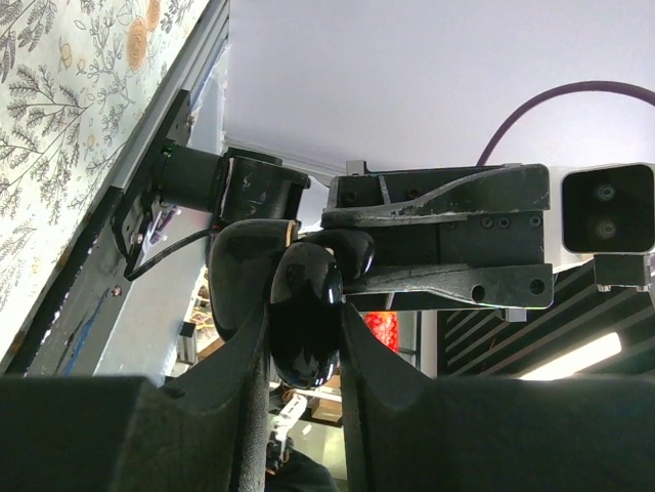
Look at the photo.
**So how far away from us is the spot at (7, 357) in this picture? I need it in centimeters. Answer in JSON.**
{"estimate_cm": 26.3}

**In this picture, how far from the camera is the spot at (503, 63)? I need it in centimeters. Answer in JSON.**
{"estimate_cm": 65.3}

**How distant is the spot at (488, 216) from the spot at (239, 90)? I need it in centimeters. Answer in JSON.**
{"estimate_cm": 63.2}

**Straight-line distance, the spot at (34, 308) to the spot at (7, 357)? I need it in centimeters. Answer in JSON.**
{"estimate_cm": 3.4}

